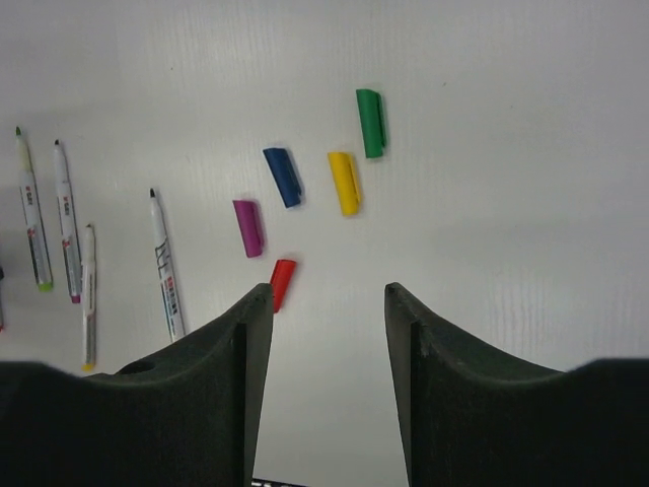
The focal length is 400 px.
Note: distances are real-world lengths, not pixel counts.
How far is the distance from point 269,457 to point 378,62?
30.7 centimetres

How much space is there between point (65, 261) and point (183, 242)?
112mm

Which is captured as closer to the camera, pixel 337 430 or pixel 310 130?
pixel 310 130

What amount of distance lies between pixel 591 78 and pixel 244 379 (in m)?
0.24

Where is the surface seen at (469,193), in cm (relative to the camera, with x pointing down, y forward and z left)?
(-3.4, 24.6, -8.5)

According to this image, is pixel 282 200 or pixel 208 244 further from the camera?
pixel 208 244

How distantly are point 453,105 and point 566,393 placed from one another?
0.747ft

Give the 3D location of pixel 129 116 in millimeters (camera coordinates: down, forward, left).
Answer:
(-98, 291, 149)

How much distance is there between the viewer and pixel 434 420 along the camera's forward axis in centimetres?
7.9

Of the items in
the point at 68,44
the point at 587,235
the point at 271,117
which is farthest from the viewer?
the point at 68,44

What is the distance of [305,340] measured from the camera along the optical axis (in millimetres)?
294

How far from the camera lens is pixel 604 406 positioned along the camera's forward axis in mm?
35

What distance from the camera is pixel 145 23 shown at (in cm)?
27.4

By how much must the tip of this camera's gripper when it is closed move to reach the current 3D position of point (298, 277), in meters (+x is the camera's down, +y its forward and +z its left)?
(0.005, 0.136, 0.022)

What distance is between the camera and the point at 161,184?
11.64 inches

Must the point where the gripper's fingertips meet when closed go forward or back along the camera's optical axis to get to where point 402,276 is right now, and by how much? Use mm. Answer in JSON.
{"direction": "forward", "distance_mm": 118}

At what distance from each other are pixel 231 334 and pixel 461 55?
215mm

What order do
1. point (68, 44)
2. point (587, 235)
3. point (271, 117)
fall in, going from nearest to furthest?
point (587, 235), point (271, 117), point (68, 44)

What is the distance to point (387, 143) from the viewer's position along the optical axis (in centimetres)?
25.2

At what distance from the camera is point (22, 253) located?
1.123ft

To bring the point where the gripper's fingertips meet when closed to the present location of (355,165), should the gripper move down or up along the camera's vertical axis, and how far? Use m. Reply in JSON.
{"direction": "up", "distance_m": 0.070}

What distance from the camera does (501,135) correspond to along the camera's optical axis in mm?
235

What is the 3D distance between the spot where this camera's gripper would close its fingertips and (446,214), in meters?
0.13

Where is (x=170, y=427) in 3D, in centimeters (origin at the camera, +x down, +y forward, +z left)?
(2.6, 5.7, 2.3)

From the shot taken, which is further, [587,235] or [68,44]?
[68,44]

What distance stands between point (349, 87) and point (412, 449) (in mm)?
214

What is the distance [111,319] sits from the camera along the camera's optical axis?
334mm
